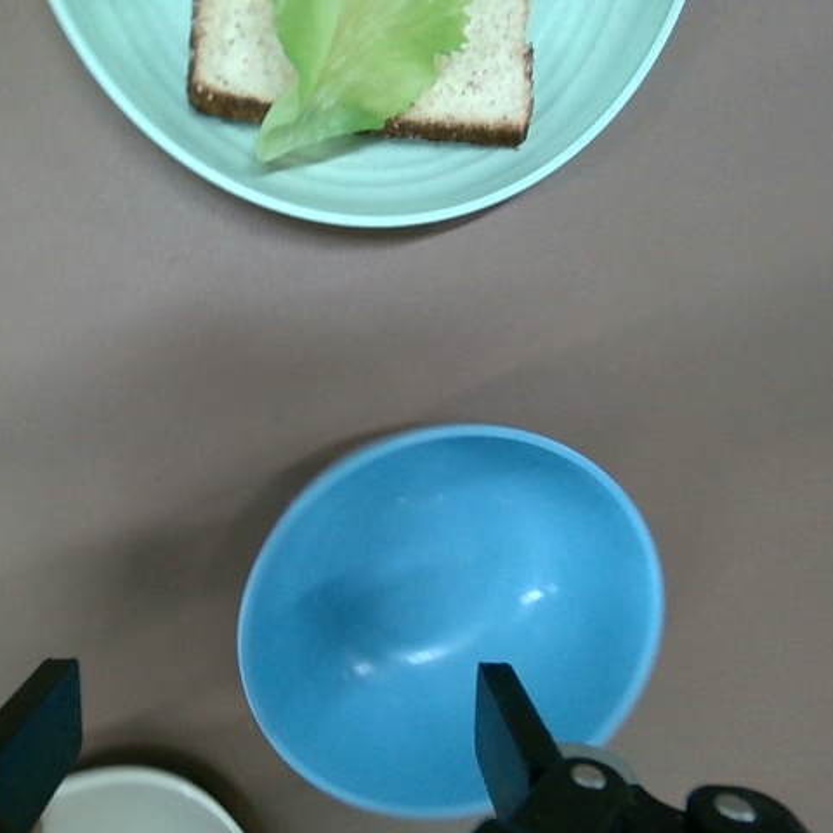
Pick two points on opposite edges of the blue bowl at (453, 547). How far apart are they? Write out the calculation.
Real size ≈ 13.1 cm
Edges: (261, 725), (632, 507)
Size in pixels = √((632 - 261)² + (725 - 507)²) = 430 px
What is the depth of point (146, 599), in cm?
25.1
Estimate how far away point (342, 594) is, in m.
0.245
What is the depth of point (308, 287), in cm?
23.3
